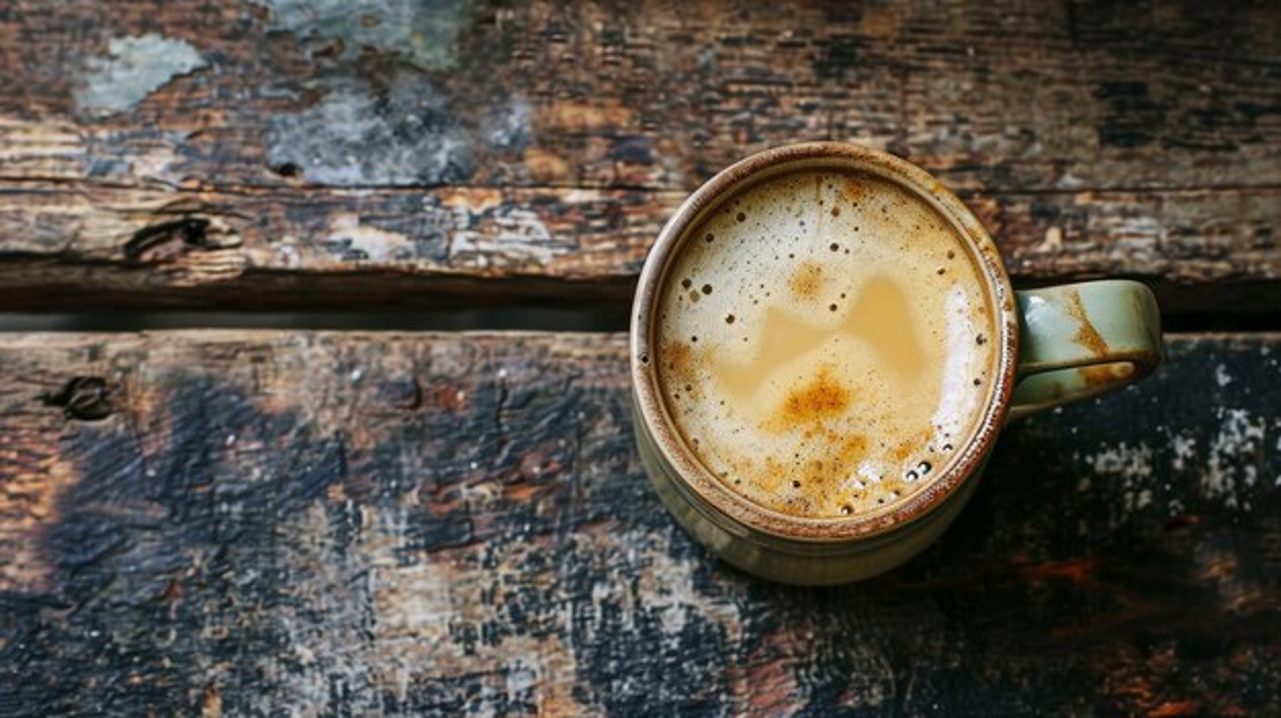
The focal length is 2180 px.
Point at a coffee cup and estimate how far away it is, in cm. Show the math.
Pixel: (848, 361)
Edges: (635, 406), (1155, 299)
Size in the image = √((1155 - 635)² + (406 - 299)²) = 531 px
Real size ≈ 12.1 cm
Depth = focal length · real size / size in the image = 2180 · 12.1 / 531 = 49.7 cm
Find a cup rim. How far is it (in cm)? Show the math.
Pixel: (649, 371)
Edges: (739, 522), (899, 158)
Size in the image = √((899 - 739)² + (522 - 158)²) = 398 px
Real size ≈ 8.8 cm
Depth = focal length · real size / size in the image = 2180 · 8.8 / 398 = 48.2 cm
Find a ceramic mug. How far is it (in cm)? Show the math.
Pixel: (1024, 385)
Edges: (647, 471), (1151, 295)
Size in the image = √((1151 - 647)² + (471 - 295)²) = 534 px
Real size ≈ 11.8 cm
Depth = focal length · real size / size in the image = 2180 · 11.8 / 534 = 48.2 cm
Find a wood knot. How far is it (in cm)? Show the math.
Pixel: (168, 240)
Edges: (125, 250), (207, 230)
Size in the image = √((207 - 125)² + (250 - 230)²) = 84 px
Real size ≈ 2.1 cm
Depth = focal length · real size / size in the image = 2180 · 2.1 / 84 = 54.5 cm
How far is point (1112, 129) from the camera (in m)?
0.56
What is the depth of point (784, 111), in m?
0.56
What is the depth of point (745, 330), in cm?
50.1
